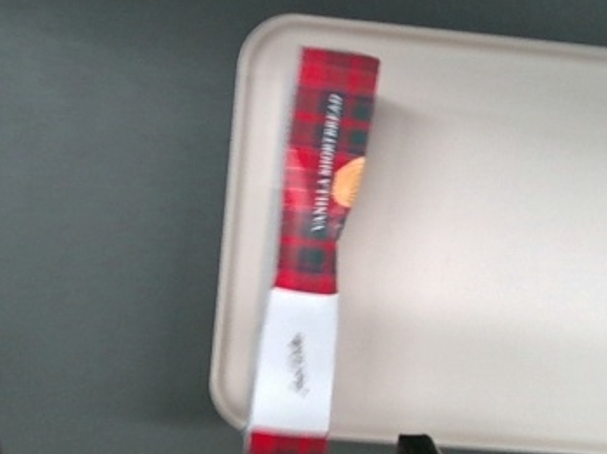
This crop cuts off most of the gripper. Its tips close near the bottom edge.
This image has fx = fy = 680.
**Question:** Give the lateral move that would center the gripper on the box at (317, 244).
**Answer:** Right: 0.049m

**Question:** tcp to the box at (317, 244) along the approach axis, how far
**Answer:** 0.174m

